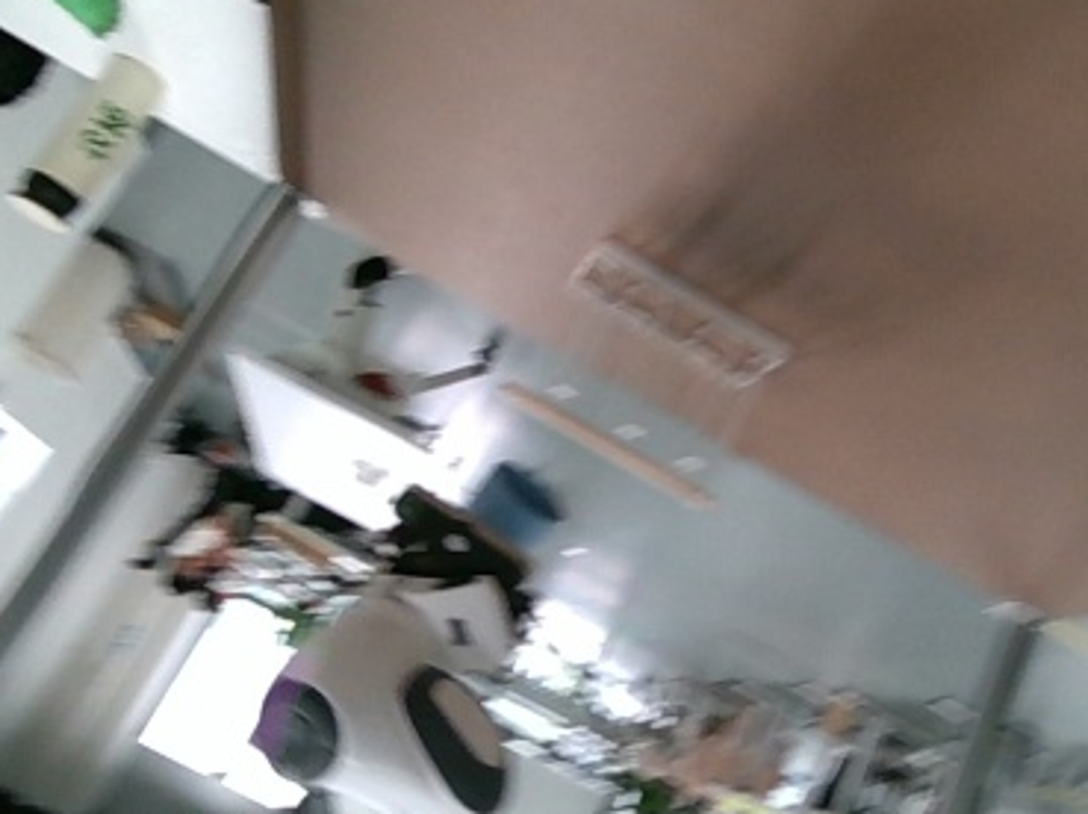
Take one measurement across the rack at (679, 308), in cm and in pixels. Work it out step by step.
Physical span ≈ 23.7 cm
Edges: (585, 259), (768, 373)
Apparent span = √((768 - 585)² + (373 - 259)²) = 216 px
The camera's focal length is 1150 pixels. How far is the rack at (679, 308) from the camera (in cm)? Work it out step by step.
Depth = focal length × physical span / apparent span = 1150 × 23.7 / 216 = 126.2 cm
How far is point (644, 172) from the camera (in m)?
1.024
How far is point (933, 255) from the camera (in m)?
0.933
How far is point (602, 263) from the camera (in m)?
1.211
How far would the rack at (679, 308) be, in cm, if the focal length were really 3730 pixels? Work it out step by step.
Depth = focal length × physical span / apparent span = 3730 × 23.7 / 216 = 409.3 cm
